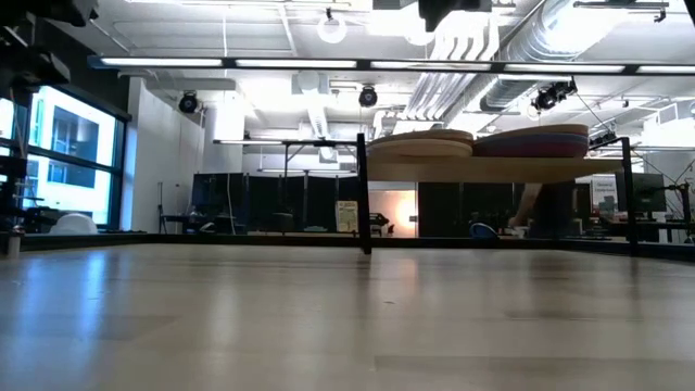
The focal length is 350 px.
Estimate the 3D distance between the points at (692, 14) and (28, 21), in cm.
66.1
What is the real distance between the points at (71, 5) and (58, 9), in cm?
1.8
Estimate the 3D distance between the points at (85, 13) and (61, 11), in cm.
1.6
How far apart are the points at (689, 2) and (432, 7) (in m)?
0.301
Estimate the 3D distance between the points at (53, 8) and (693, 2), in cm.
63.1
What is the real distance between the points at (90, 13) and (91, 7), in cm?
0.6
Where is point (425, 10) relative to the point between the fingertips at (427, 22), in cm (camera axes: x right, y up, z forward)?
-0.5, 0.6, -1.1
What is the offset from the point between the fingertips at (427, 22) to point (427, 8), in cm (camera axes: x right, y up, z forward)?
-0.3, 0.8, -1.3
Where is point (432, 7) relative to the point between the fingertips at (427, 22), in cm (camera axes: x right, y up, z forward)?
0.2, 0.7, -1.5
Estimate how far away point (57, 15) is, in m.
0.295
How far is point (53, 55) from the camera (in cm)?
32.4
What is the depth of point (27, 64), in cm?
29.6
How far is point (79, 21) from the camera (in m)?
0.294
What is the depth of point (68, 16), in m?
0.295
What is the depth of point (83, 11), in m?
0.291
